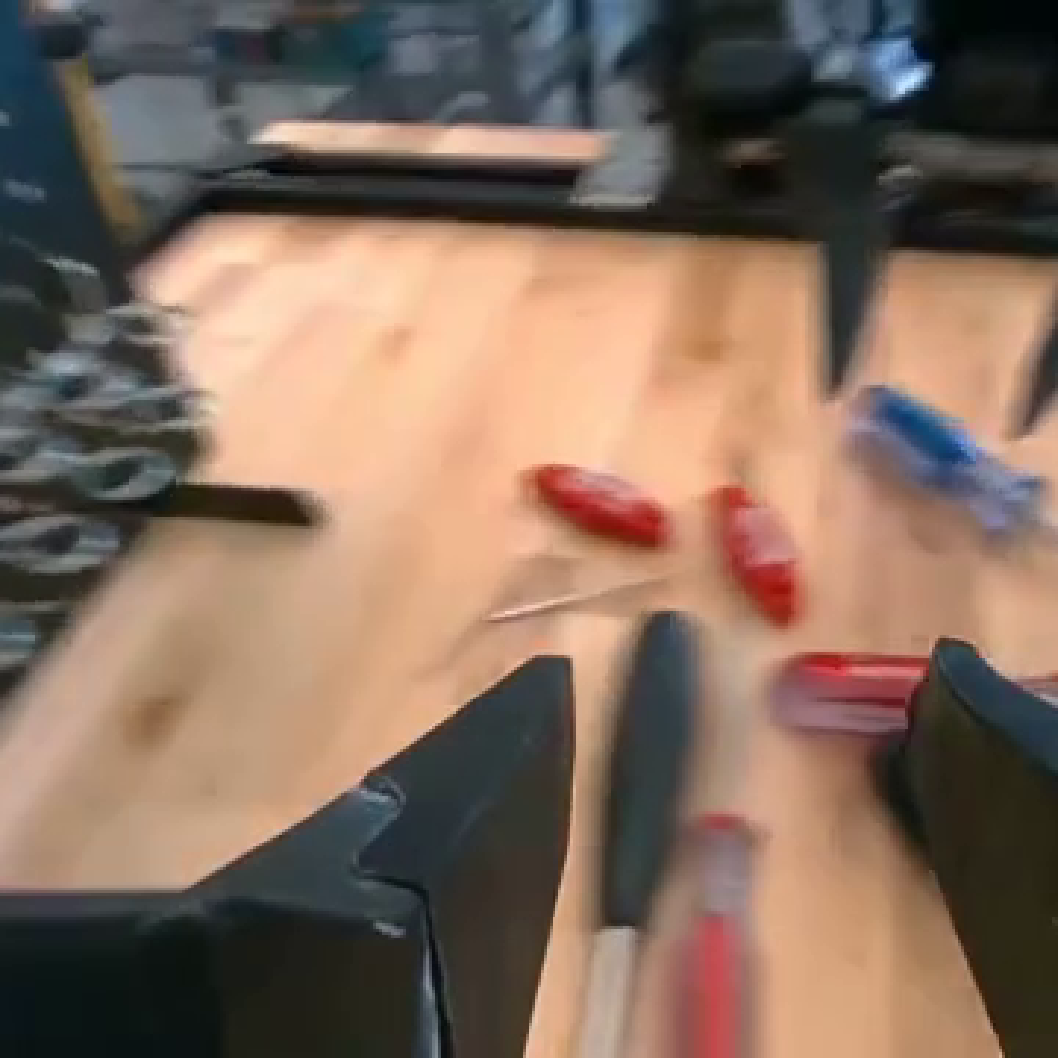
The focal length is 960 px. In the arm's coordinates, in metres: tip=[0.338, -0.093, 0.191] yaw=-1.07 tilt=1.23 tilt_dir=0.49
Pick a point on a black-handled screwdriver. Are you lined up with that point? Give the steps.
Black-handled screwdriver: pixel (650, 750)
Going straight down, the gripper lands: below the image
Error right in the image ≈ -0.009 m
Error up in the image ≈ 0.125 m
Image right, in the arm's axes = (cos(yaw), sin(yaw)) = (cos(-1.07), sin(-1.07)) = (0.480, -0.877)
Image up, in the arm's axes = (-sin(yaw), cos(yaw)) = (0.877, 0.480)
Move = error right × image right + error up × image up = -0.009 × (0.480, -0.877) + 0.125 × (0.877, 0.480) = (0.105, 0.068) m
Target = tip + move = (0.338, -0.093) + (0.105, 0.068) = (0.443, -0.025) m
Length of the move = √(0.105² + 0.068²) = 0.125 m
Lined up (within 0.02 m)? 0.125 ≥ 0.02, so no
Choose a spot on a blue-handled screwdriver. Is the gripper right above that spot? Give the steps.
Blue-handled screwdriver: pixel (924, 445)
Going straight down, the gripper lands: below the image
Error right in the image ≈ 0.116 m
Error up in the image ≈ 0.293 m
Image right, in the arm's axes = (cos(yaw), sin(yaw)) = (cos(-1.07), sin(-1.07)) = (0.480, -0.877)
Image up, in the arm's axes = (-sin(yaw), cos(yaw)) = (0.877, 0.480)
Move = error right × image right + error up × image up = 0.116 × (0.480, -0.877) + 0.293 × (0.877, 0.480) = (0.313, 0.039) m
Target = tip + move = (0.338, -0.093) + (0.313, 0.039) = (0.651, -0.054) m
Length of the move = √(0.313² + 0.039²) = 0.315 m
Lined up (within 0.02 m)? 0.315 ≥ 0.02, so no
